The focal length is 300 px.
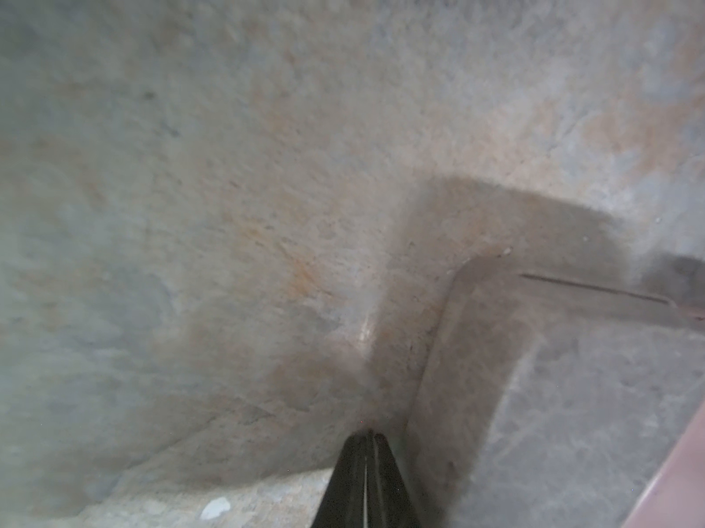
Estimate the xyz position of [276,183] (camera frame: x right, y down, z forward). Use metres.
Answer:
(-0.016, -0.015, 0.063)

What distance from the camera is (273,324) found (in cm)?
7.2

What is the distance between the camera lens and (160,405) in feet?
0.238

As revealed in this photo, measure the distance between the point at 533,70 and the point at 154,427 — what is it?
0.120 meters

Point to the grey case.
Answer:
[597, 388]

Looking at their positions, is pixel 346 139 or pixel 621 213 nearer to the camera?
pixel 346 139

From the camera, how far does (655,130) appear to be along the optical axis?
77 mm

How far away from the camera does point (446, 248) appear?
0.075m

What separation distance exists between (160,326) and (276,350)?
0.084 feet

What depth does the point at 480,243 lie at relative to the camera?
0.253 feet

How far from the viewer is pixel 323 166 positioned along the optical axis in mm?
64

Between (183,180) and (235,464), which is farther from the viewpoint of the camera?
(235,464)

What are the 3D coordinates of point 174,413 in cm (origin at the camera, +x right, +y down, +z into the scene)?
(-4.4, 3.5, 7.4)

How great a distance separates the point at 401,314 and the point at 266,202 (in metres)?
0.043

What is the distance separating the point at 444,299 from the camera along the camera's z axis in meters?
0.080

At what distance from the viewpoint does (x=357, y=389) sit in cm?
8.3

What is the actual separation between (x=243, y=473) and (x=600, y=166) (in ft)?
0.418
